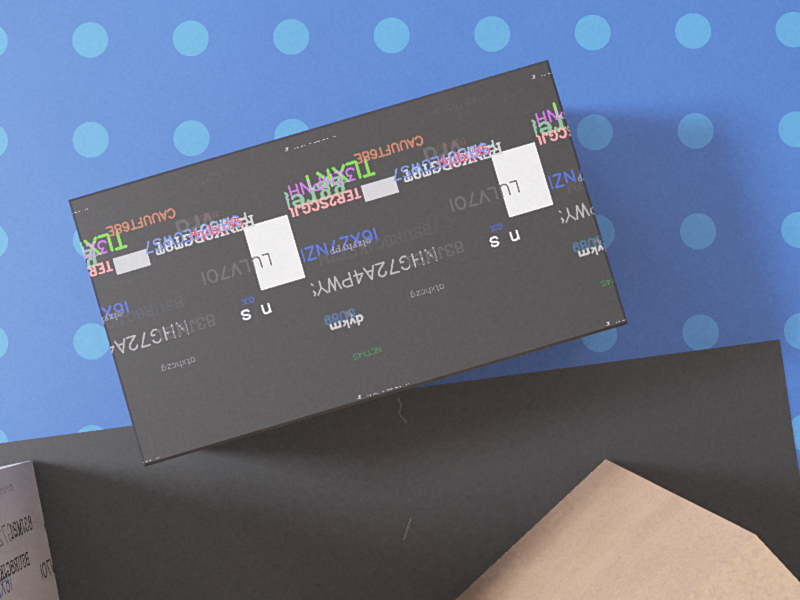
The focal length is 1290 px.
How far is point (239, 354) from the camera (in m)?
0.337
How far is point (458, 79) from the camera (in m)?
0.408
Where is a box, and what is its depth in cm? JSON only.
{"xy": [347, 262], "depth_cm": 33.8}
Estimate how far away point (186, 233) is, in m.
0.339
